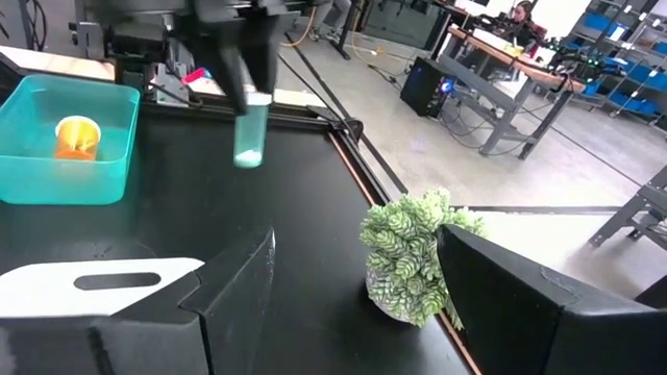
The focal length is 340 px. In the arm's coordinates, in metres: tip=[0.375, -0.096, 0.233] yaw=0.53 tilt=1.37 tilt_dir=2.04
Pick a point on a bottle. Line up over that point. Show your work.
Bottle: pixel (248, 131)
Where the gripper would land: below the picture
Gap right in the picture ≈ -0.065 m
Gap up in the picture ≈ 0.178 m
Picture right, in the arm's axes = (cos(yaw), sin(yaw)) = (cos(0.53), sin(0.53)) = (0.863, 0.506)
Picture up, in the arm's axes = (-sin(yaw), cos(yaw)) = (-0.506, 0.863)
Move = gap right · picture right + gap up · picture up = -0.065 · (0.863, 0.506) + 0.178 · (-0.506, 0.863) = (-0.146, 0.121) m
Target = tip + move = (0.375, -0.096) + (-0.146, 0.121) = (0.229, 0.025) m
Length of the move = √((-0.146)² + 0.121²) = 0.190 m
Lined up to begin with (within 0.02 m)? 0.190 ≥ 0.02, so no
